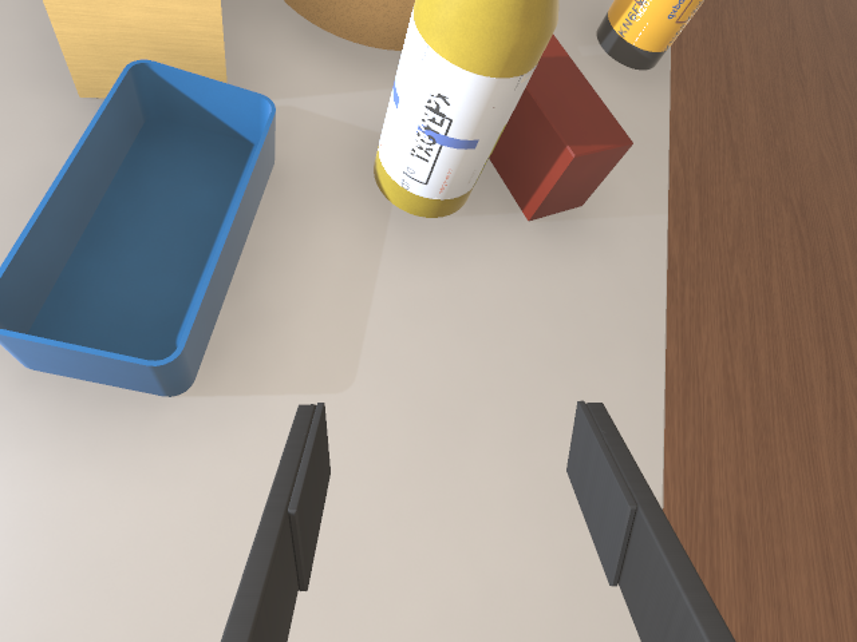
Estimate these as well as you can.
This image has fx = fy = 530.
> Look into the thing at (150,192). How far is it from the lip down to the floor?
~30 mm
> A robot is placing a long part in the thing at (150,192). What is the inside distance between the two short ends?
~129 mm
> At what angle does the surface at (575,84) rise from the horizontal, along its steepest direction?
~0°
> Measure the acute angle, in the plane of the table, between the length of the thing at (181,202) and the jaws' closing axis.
~81°
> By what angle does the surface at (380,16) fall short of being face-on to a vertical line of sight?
~78°
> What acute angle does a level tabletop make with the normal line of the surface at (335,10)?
~12°
